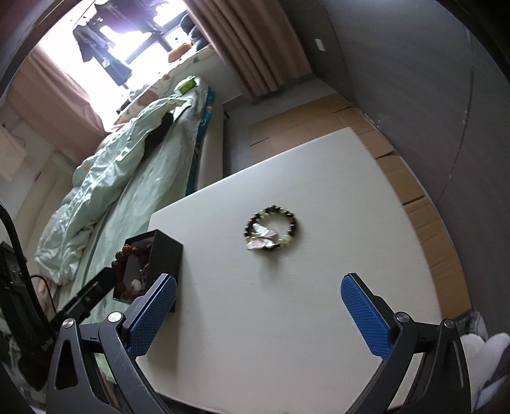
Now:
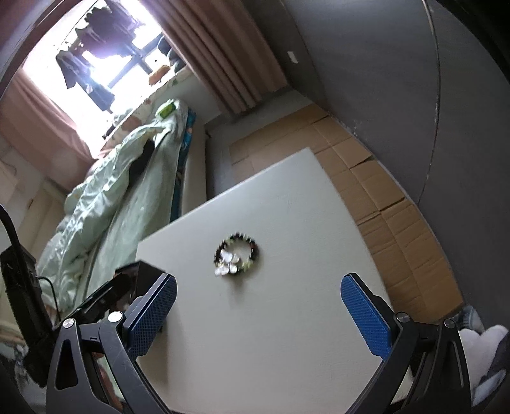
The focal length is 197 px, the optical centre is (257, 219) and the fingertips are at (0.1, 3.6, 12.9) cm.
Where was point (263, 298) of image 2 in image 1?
[301, 279]
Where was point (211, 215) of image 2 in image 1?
[242, 186]
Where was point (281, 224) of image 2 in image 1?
[324, 199]
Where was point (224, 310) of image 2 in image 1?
[253, 289]
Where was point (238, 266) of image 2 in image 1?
[274, 241]
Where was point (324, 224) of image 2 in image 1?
[371, 204]
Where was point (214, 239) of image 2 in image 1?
[245, 211]
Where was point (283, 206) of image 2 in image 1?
[325, 181]
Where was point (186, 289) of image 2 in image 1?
[209, 264]
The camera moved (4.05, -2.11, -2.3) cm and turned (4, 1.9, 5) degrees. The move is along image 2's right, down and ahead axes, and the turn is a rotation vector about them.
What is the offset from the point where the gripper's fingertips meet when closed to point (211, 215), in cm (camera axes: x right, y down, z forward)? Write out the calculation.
Match in image 1: (242, 186)
Lens distortion: small
Without the rotation = (242, 186) rotated by (-4, -1.9, -5) degrees = (233, 202)
Disparity in x = 233 - 211 = 22 px
Pixels from centre = 233 - 257 = -24 px
Depth = (focal length * move right - pixels from centre * move ahead) / disparity = (197 * 4.05 - (-24) * (-2.3)) / 22 = (797.85 - 55.2) / 22 = 742.65 / 22 = 33.8 cm
Right of the camera = (x - centre x) * depth / focal length = (211 - 257) * 33.8 / 197 = -7.9 cm
Down from the camera = (y - centre y) * depth / focal length = (215 - 219) * 33.8 / 197 = -0.7 cm
Offset = (right, down, depth) - fingertips = (-7.9, -0.7, 33.8) - (0.1, 3.6, 12.9) = (-8.0, -4.3, 20.9) cm
Is that point where the fingertips would close? no
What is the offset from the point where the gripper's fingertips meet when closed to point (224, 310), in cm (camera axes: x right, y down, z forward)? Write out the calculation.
Match in image 1: (253, 289)
Lens distortion: too large to triangulate
Depth by eye ≈ 23.1 cm
Right of the camera ≈ -4.3 cm
Down from the camera ≈ 11.7 cm
Offset = (right, down, depth) - fingertips = (-4.3, 11.7, 23.1) - (0.1, 3.6, 12.9) = (-4.4, 8.1, 10.2) cm
Is that point where the fingertips would close? no
